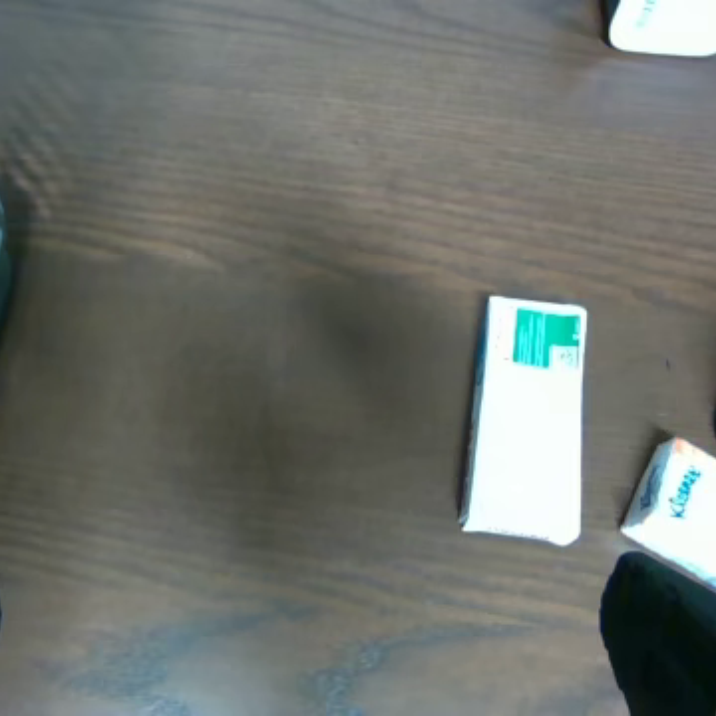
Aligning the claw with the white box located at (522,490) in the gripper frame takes 0.105 meters to the right and 0.117 meters down.
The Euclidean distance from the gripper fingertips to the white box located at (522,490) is 0.235 meters.
